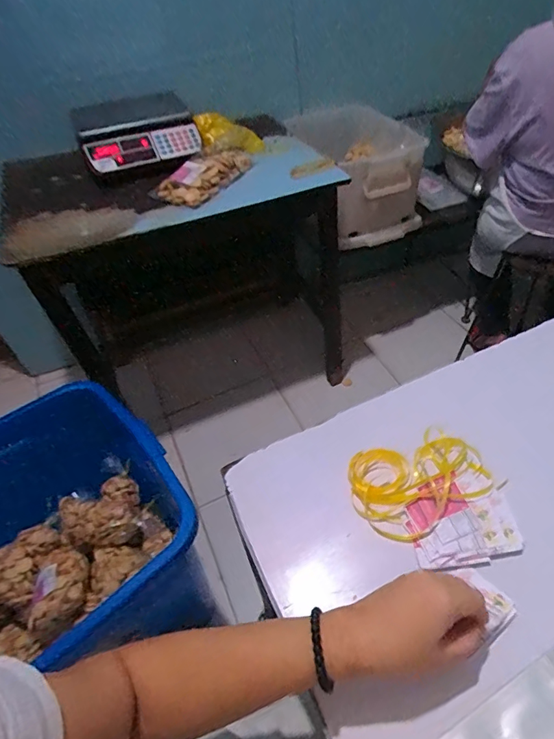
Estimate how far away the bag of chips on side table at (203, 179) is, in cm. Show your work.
Endpoints: (167, 204), (239, 150)
True size ~ 22.2 cm
Size in pixels = sqrt((239 - 167)**2 + (204 - 150)**2) = 90 px
Focal length ~ 450 px
Depth = focal length * true size / size in pixels = 450 * 22.2 / 90 = 111.0 cm
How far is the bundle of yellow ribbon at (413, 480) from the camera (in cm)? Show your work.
Endpoints: (361, 517), (470, 444)
True size ~ 15.6 cm
Size in pixels = sqrt((470 - 361)**2 + (517 - 444)**2) = 131 px
Depth = focal length * true size / size in pixels = 450 * 15.6 / 131 = 53.6 cm
